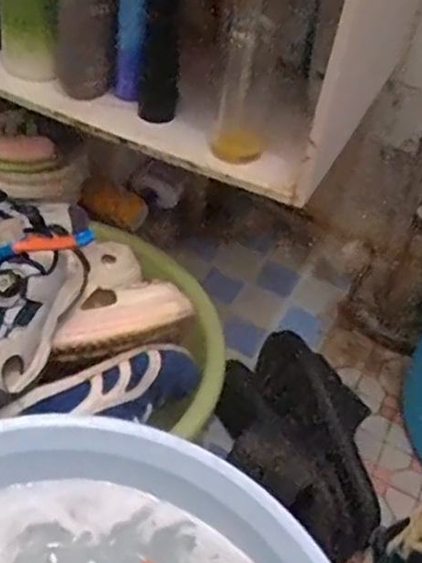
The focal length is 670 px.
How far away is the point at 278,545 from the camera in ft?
1.554

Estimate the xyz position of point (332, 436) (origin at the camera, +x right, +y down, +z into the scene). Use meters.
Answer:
(0.143, 0.182, 0.806)

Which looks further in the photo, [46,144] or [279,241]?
[279,241]

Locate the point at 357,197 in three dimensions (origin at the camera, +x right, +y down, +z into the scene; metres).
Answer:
(0.258, -0.149, 1.183)

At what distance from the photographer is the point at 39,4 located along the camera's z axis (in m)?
0.785

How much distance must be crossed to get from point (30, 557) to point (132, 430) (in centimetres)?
10.9

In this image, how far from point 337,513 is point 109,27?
618mm

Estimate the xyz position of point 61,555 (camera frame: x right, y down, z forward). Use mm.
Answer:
(-105, 190, 474)

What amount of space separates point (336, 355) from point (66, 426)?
61.5 cm

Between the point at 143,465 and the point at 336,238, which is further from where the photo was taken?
the point at 336,238

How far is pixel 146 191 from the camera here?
116.9 centimetres

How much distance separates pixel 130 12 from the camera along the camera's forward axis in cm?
74.2

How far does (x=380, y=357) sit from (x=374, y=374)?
40mm

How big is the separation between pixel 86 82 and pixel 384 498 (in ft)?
2.135

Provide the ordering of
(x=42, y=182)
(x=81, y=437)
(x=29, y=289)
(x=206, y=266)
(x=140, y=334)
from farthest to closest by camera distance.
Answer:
(x=206, y=266) > (x=42, y=182) > (x=140, y=334) > (x=29, y=289) > (x=81, y=437)

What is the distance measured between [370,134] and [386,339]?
0.334m

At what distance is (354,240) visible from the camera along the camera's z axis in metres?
1.238

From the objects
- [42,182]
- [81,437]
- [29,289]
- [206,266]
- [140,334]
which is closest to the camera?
[81,437]

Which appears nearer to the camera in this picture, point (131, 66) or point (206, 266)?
point (131, 66)

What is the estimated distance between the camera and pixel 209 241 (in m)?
1.167

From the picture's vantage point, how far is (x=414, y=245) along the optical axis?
1.160 meters

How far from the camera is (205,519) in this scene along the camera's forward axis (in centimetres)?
50.3

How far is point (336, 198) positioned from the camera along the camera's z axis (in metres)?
1.195
